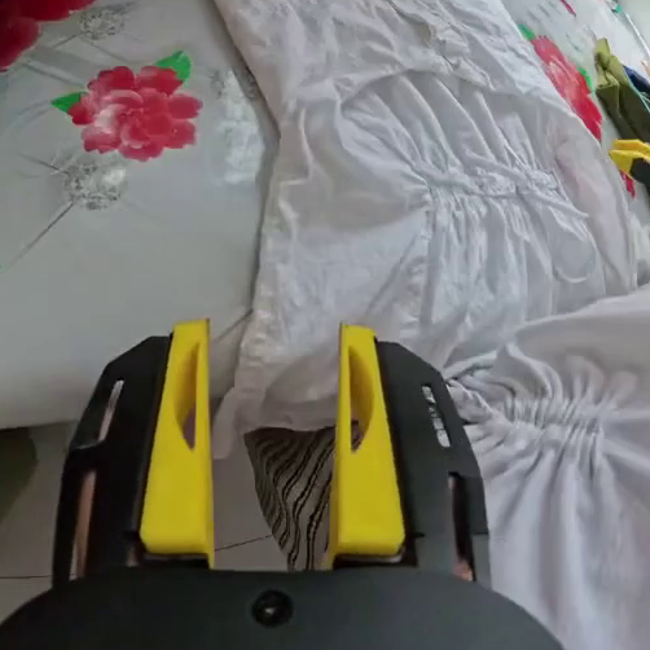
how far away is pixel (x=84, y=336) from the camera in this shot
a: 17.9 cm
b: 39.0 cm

a: 17.9 cm

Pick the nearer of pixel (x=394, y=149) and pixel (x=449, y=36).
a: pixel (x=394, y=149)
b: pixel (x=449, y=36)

a: pixel (x=394, y=149)

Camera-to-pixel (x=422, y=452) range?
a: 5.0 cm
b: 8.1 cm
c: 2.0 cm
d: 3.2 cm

b: 8.1 cm

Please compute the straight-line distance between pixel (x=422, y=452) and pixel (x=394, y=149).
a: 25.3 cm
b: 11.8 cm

a: 25.3 cm

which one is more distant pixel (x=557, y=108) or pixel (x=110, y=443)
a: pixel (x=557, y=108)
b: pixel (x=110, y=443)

a: pixel (x=557, y=108)

